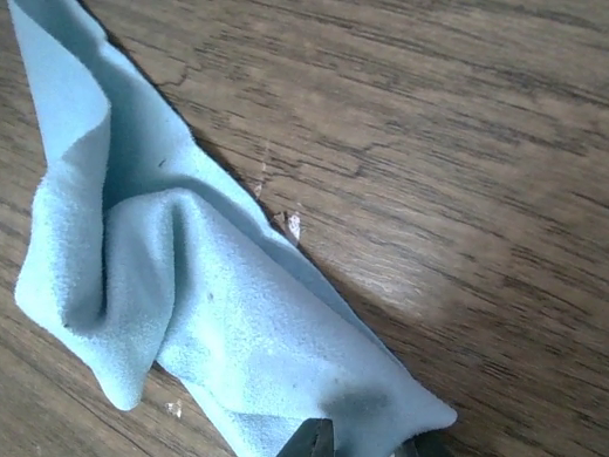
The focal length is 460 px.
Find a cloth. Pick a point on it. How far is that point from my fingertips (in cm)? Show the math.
Where the fingertips would meet: at (363, 446), depth ≈ 9.5 cm
Cloth: at (156, 263), depth ≈ 9.6 cm
Forward = object depth - fingertip depth = 9.6 - 9.5 = 0.1 cm
Right of the fingertips ≈ -4.4 cm
Down from the fingertips ≈ -3.8 cm
Distance = √(forward² + right² + down²) = √(0.1² + (-4.4)² + (-3.8)²) = 5.8 cm
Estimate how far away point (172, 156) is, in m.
0.100
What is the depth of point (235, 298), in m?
0.094
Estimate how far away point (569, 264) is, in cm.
7.6
